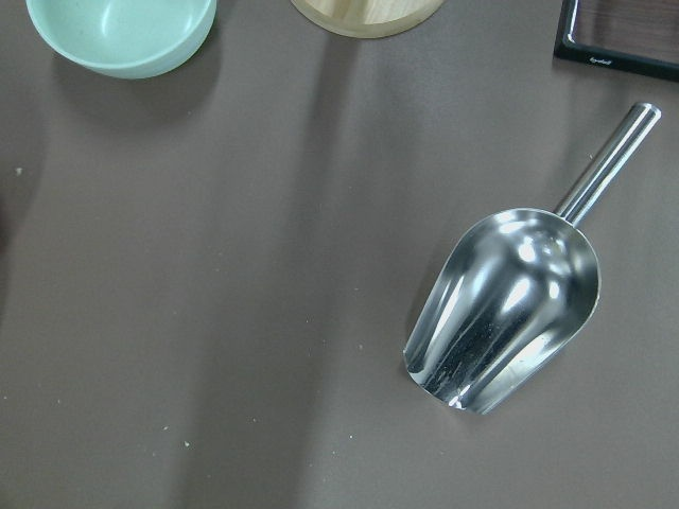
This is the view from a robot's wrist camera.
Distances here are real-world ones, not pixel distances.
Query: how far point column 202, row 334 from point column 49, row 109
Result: Approximately 8.5 inches.
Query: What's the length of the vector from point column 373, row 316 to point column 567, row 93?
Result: Approximately 8.9 inches.
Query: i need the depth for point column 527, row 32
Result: Approximately 15.1 inches.
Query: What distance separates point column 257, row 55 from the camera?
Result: Approximately 15.2 inches.
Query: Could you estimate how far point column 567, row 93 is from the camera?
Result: Approximately 14.8 inches.
